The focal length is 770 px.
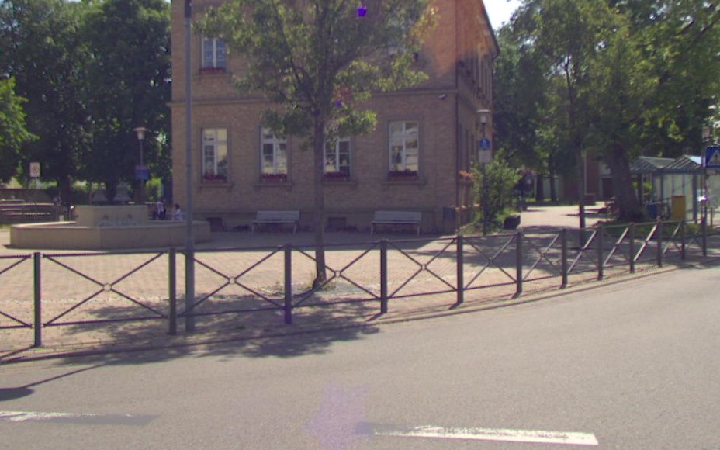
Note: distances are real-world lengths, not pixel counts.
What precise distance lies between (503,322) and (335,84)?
483 cm

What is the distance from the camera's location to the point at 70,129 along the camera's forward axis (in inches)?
2162

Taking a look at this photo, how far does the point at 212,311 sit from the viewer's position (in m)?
11.0

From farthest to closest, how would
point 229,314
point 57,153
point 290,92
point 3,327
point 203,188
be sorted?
point 57,153 → point 203,188 → point 290,92 → point 229,314 → point 3,327

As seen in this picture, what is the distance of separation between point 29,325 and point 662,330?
7.78 metres

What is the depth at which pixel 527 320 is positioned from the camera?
34.2 feet

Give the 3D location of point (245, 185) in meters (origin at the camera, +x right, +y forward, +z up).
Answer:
(-4.42, 29.56, 1.49)

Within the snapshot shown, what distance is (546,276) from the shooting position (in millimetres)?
15223

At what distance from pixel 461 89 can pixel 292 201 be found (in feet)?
26.3

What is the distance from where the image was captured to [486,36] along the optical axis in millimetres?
40744

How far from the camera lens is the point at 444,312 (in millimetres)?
11018

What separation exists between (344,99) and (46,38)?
1570 inches

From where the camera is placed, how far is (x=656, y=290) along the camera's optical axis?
1352cm

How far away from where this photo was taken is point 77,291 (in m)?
13.0

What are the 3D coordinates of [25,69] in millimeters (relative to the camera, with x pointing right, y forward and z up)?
(-19985, 44731, 9027)

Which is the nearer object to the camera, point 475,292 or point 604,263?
point 475,292

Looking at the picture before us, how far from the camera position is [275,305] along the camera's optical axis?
11.5 meters

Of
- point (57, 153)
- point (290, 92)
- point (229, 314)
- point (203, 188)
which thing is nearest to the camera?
point (229, 314)

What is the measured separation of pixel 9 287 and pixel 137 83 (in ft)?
104

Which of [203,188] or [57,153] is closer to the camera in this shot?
[203,188]

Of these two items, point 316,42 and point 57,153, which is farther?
point 57,153

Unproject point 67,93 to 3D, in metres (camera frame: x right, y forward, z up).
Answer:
(-17.39, 44.52, 7.56)

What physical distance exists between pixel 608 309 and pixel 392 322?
3277 millimetres
